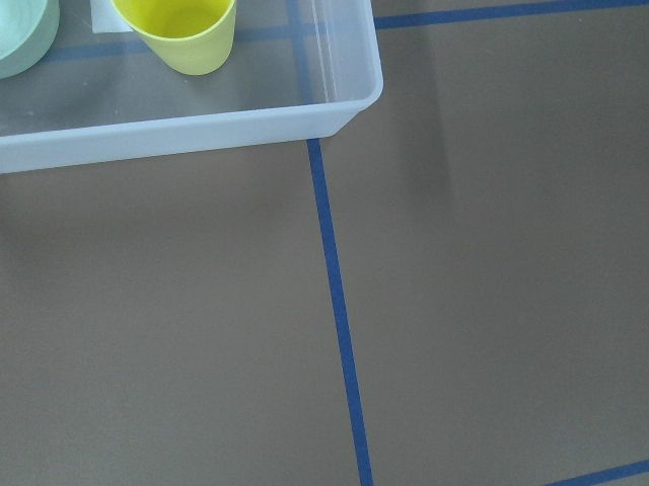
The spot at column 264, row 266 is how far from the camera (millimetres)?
357 mm.
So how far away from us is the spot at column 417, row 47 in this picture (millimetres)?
378 mm.
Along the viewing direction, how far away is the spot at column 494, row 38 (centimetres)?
38.6 cm.
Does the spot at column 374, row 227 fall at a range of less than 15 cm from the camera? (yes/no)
No.
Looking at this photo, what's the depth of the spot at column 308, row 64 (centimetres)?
36.6 cm.
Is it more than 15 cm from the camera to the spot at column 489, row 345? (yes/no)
Yes.
